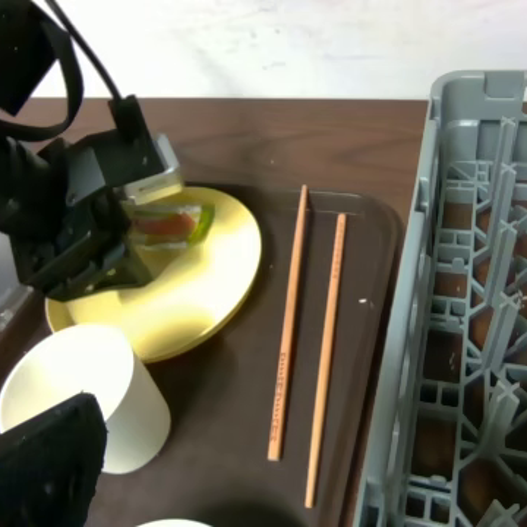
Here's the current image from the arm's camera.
Do you need to move left to be aligned with the yellow plate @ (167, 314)?
Yes
Is 6 in more than the distance from the fingertips to the cup @ (84, 359)?
No
Along the approach direction, how far is the yellow plate past the fingertips (inches)? Roughly is fine. Reply in plain English.
About 10 in along the axis.
